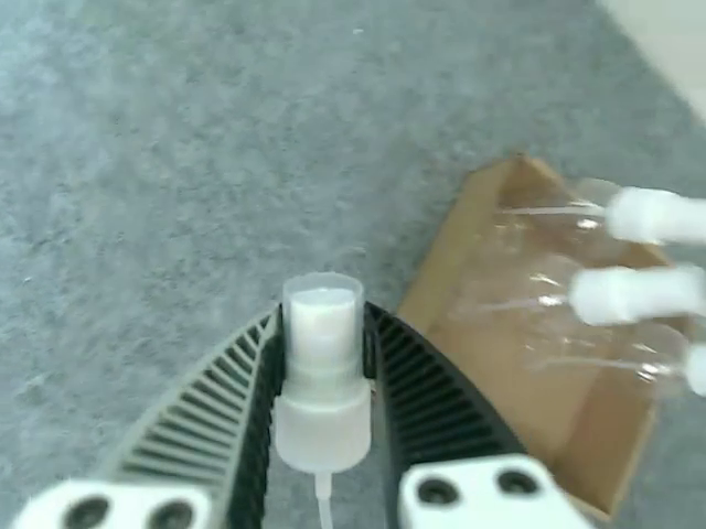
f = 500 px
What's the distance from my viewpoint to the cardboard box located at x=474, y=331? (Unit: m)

0.309

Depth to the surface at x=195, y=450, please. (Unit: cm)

8.5

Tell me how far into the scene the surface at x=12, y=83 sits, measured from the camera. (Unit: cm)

25.5

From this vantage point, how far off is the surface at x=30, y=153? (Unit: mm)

254

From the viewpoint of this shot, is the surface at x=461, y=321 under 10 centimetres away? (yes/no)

No.

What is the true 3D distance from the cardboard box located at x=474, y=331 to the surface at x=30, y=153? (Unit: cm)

26.5

